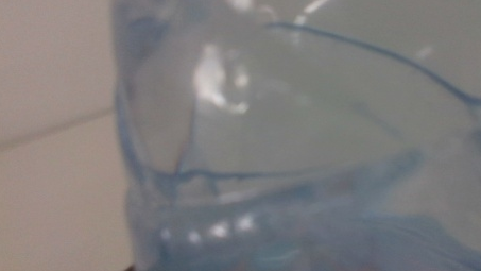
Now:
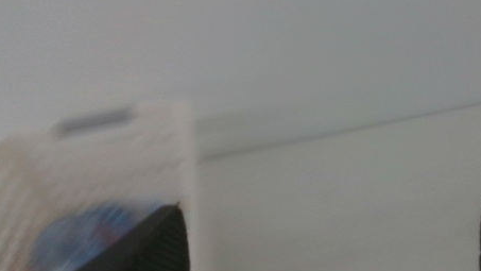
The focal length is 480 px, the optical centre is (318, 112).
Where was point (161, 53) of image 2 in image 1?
out of view
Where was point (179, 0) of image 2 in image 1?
out of view
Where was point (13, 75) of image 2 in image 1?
out of view
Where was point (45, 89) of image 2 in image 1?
out of view
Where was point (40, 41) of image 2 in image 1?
out of view
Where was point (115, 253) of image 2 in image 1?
on the gripper
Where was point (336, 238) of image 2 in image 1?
out of view
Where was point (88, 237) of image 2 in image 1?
out of view
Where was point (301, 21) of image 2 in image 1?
out of view
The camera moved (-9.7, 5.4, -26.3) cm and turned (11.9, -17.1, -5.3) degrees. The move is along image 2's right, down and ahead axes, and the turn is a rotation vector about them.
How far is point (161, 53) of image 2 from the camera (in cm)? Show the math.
Same point in image 1: out of view, so can't triangulate
Depth ≈ 55.1 cm
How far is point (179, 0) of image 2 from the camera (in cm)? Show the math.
Same point in image 1: out of view, so can't triangulate
Depth ≈ 52.1 cm
